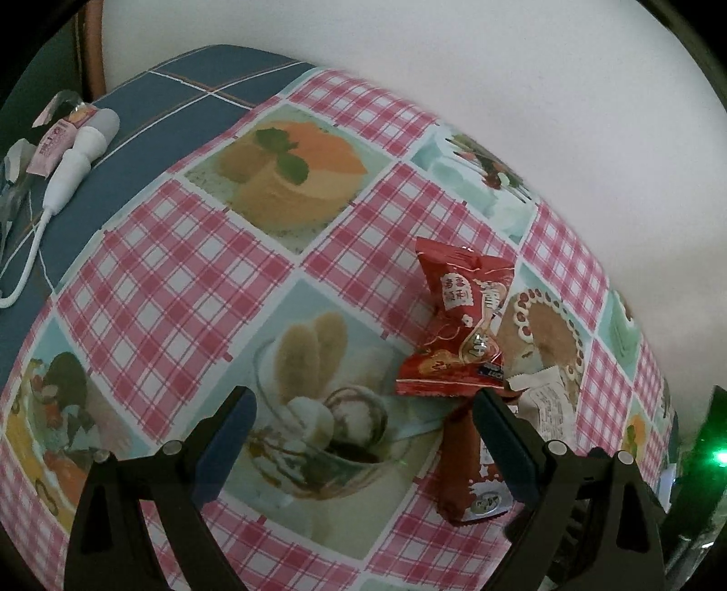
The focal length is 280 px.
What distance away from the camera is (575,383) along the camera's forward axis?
0.184 metres

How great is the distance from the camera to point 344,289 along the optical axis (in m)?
0.155

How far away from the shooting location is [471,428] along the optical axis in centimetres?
12.3

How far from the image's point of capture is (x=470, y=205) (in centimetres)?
20.1

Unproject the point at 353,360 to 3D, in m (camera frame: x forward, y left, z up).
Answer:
(0.143, 0.004, -0.025)

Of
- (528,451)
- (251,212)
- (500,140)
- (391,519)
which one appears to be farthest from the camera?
(500,140)

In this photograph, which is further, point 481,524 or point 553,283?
point 553,283

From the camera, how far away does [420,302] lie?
167 millimetres

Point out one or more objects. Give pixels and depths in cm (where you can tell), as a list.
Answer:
- pink sachet (55,141)
- white packet (545,400): 14.9 cm
- puffy red packet (459,328): 12.3 cm
- flat red biscuit packet (468,473): 11.3 cm

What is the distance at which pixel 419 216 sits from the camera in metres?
0.187

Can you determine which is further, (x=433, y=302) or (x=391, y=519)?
(x=433, y=302)

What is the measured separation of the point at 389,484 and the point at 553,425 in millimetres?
116

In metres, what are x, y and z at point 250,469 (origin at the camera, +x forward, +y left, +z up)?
(0.110, 0.053, -0.075)

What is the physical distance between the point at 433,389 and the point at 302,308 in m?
0.079

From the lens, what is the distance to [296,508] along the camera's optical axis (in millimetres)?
109

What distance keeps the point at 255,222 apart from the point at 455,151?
0.174 meters

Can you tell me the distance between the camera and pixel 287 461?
4.60 inches

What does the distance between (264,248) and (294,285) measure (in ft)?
0.095
